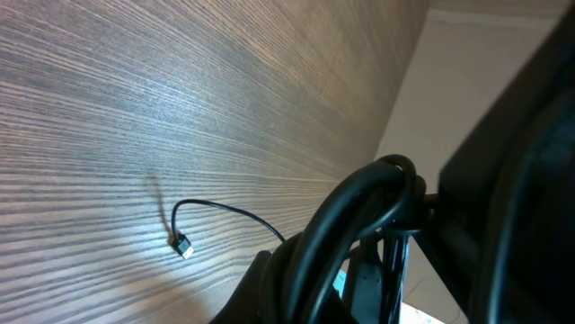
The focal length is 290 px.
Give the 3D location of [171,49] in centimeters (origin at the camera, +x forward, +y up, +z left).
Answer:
(20.4, 7.9, 8.2)

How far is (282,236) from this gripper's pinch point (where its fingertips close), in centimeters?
39.0

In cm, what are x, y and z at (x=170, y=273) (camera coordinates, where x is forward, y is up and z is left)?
(28.1, -10.7, 11.4)

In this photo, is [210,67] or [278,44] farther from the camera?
[278,44]

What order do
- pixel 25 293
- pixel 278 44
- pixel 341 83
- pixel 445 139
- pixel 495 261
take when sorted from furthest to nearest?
1. pixel 445 139
2. pixel 341 83
3. pixel 278 44
4. pixel 25 293
5. pixel 495 261

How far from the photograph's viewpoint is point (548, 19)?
2.238 ft

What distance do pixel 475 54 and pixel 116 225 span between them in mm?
869

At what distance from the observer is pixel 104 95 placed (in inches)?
6.98

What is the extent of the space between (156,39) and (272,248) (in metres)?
0.353

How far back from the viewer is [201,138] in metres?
0.256

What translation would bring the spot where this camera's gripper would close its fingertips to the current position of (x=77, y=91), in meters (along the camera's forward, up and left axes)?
(0.069, 0.075, 0.119)

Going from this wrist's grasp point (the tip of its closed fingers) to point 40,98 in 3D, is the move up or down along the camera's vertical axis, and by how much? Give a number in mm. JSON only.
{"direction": "up", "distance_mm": 68}

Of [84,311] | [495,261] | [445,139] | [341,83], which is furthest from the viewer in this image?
[445,139]

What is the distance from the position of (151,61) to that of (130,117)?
0.131ft

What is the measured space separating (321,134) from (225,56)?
24.8cm

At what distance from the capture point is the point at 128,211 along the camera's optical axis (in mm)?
219

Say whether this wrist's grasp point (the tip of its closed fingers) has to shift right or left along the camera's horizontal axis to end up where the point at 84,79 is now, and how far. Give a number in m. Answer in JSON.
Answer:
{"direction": "left", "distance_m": 0.116}

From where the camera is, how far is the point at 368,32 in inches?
19.21

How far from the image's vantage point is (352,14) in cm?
41.8

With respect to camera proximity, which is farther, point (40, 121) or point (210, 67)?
point (210, 67)

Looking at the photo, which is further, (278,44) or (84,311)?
(278,44)

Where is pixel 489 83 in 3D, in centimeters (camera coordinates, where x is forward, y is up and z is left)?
(72.5, 20.0, -50.5)

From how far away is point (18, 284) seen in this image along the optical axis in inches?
6.81

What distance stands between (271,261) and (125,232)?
19.1cm

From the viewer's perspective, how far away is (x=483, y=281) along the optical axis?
0.065m

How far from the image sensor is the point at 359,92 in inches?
21.61

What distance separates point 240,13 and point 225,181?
160 millimetres
